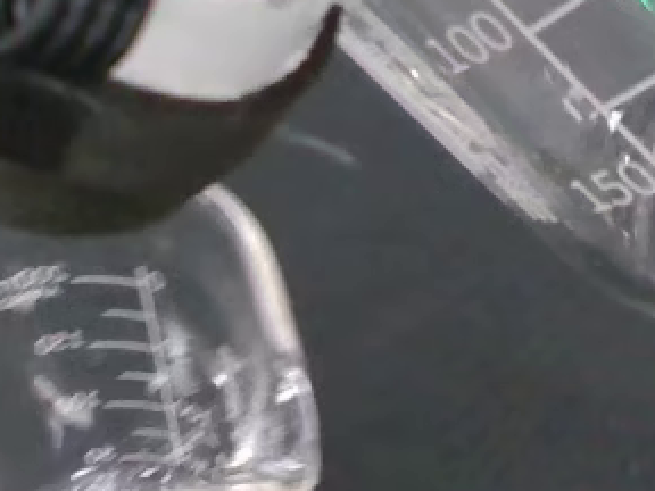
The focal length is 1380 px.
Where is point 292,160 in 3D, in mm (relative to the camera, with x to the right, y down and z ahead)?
(-9, -21, 342)

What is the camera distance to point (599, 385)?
29.4 centimetres

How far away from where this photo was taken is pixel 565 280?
0.313 m

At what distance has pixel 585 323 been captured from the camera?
1.000 feet

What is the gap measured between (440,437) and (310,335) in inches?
1.51

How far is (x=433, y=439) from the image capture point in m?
0.286

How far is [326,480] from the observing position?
28.1 centimetres

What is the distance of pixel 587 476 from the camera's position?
0.279 metres

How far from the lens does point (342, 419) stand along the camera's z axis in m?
0.290

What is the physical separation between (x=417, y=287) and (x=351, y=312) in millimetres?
16

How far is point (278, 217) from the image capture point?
32.9cm

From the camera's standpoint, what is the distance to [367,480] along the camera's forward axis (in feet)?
0.920

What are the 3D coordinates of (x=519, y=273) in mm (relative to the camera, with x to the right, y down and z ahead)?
(43, 6, 315)

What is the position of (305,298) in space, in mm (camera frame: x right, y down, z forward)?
(-5, 12, 312)
